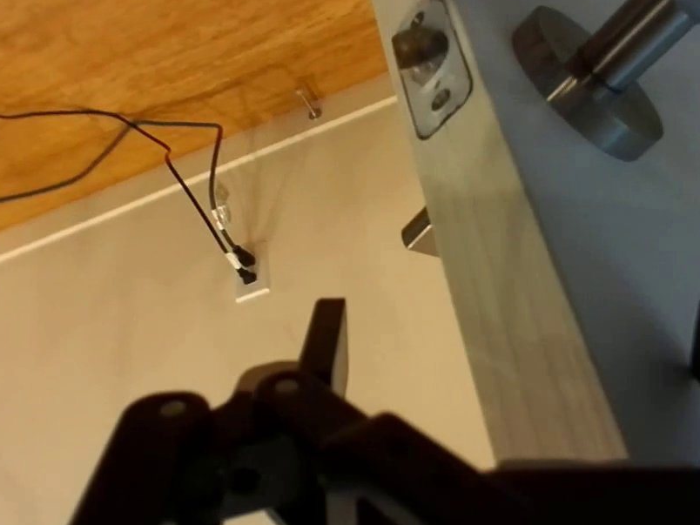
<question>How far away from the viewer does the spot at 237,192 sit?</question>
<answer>1365 millimetres</answer>
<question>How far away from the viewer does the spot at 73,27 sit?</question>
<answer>1218 millimetres</answer>
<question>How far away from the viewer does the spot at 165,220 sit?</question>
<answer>1407 millimetres</answer>
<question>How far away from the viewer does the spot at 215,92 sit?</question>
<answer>1365 millimetres</answer>
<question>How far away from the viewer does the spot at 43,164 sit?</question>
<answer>1470 millimetres</answer>
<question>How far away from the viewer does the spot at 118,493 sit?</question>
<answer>93 millimetres</answer>
